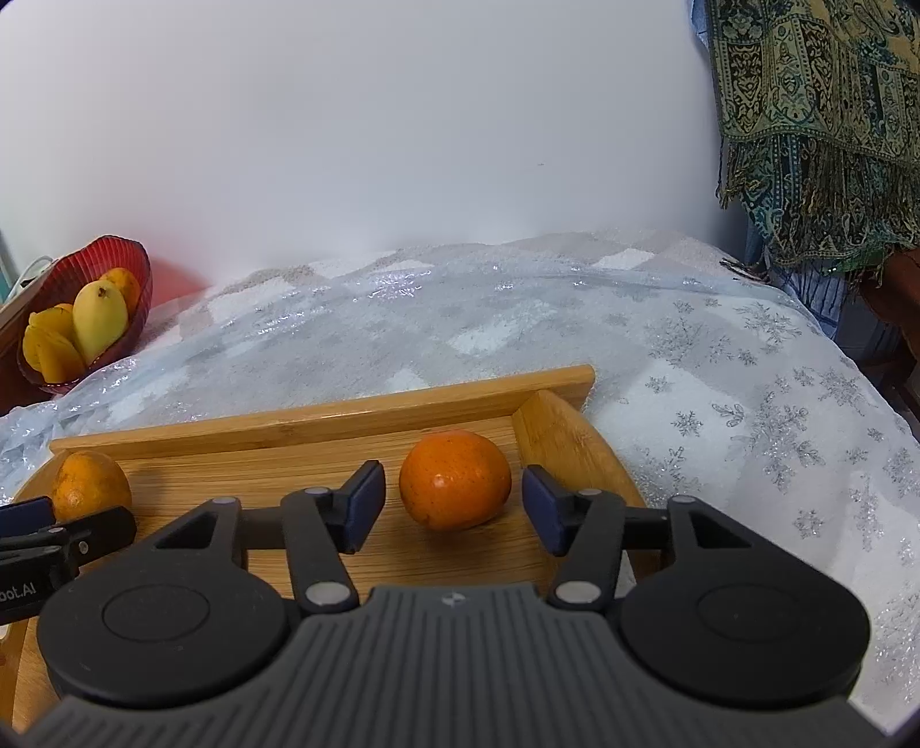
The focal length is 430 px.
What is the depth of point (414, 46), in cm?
36.5
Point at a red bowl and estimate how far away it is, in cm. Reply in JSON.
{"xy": [115, 259], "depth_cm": 40.9}
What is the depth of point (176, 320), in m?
0.431
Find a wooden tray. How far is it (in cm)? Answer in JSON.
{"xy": [322, 415], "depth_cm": 21.1}
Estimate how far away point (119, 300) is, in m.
0.348
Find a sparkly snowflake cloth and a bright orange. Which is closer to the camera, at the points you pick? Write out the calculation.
Sparkly snowflake cloth: at (748, 403), depth ≈ 21.1 cm
Bright orange: at (455, 487), depth ≈ 12.7 cm
Depths: 12.7 < 21.1
Closer to the camera: bright orange
